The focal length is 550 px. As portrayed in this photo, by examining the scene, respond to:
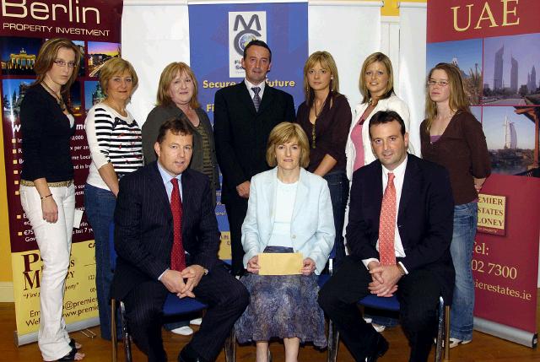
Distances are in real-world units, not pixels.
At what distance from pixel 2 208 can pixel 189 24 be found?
2306 millimetres

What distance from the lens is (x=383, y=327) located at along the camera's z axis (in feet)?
13.7

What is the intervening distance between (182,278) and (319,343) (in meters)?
0.89

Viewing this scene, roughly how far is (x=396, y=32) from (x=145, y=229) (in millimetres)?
2854

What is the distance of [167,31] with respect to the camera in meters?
4.75

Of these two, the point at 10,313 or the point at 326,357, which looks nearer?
the point at 326,357

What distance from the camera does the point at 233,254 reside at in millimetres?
4250

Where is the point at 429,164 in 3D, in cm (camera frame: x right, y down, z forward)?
(95, -10, 331)

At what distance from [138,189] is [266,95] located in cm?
139

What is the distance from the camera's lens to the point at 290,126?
11.7 feet

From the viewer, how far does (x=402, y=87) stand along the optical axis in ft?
16.0

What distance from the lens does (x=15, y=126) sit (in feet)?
12.5

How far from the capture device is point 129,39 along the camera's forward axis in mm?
4734

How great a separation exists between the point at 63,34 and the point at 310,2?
204 cm

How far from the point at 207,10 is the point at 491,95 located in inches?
94.9

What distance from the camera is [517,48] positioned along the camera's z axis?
3.85 m

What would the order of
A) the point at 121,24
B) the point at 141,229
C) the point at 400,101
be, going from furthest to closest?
1. the point at 121,24
2. the point at 400,101
3. the point at 141,229

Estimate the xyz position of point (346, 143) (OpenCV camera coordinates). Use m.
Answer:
(0.56, -0.27, 4.08)

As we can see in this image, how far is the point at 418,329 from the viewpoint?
119 inches

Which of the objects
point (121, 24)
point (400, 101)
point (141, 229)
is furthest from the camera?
point (121, 24)

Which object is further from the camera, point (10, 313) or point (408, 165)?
point (10, 313)

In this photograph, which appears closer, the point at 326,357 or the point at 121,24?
the point at 326,357

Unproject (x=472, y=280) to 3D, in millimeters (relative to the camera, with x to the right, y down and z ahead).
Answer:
(1432, 706, 3910)
